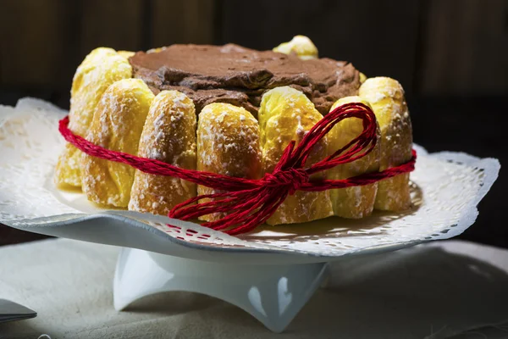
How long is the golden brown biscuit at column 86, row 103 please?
3.4 in
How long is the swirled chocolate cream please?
5.2 in
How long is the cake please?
7.5 in
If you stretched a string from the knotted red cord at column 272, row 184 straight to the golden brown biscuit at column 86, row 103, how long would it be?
5.3 in
